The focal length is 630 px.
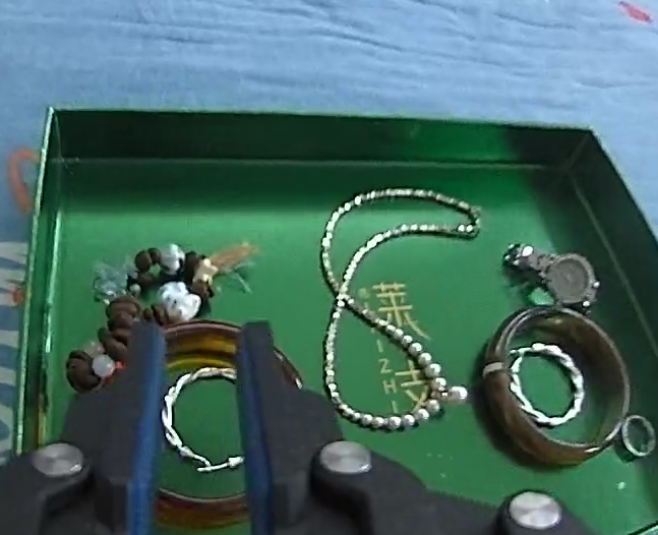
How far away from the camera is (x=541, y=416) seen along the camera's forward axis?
0.829 ft

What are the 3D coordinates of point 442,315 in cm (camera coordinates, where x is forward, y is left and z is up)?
(27.6, -5.1, -2.2)

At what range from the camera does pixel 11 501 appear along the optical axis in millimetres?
66

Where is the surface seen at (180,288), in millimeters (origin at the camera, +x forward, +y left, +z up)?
(236, 57, -9)

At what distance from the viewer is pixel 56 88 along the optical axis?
0.984ft

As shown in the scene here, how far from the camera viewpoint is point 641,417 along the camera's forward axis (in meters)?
0.271

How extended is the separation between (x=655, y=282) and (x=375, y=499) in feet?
0.916

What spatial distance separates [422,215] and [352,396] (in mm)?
107

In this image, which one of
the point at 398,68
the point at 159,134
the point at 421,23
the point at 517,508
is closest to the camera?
the point at 517,508

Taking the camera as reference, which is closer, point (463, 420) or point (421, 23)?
point (463, 420)

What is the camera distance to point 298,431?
0.296 feet

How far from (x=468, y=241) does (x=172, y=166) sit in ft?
0.490

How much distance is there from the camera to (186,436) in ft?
0.703

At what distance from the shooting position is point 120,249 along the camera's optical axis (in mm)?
252

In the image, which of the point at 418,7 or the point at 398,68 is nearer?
the point at 398,68

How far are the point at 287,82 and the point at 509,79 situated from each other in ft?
0.568

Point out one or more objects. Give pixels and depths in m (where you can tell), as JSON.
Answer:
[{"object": "watch", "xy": [560, 276], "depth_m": 0.288}, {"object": "silver bead necklace", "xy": [343, 293]}, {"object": "wooden bead bracelet", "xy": [147, 278]}]

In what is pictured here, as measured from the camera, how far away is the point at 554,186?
0.350m
